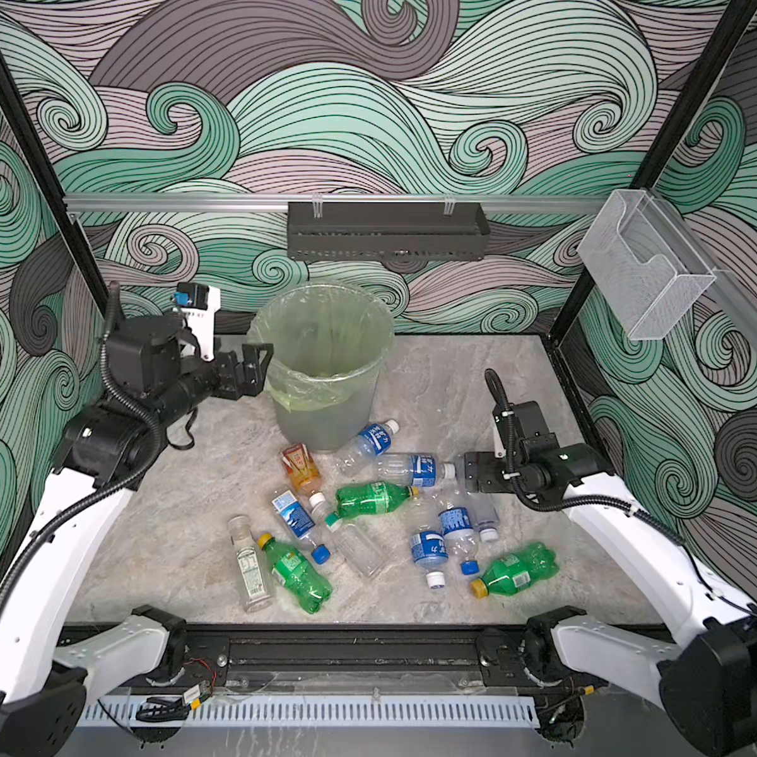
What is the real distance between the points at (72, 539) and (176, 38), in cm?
79.4
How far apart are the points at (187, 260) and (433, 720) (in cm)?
102.6
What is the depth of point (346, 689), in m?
0.73
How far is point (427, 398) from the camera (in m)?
1.11
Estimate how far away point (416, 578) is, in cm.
83.5
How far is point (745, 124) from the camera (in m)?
0.73
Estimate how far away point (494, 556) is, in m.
0.86
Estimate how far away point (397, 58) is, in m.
0.78
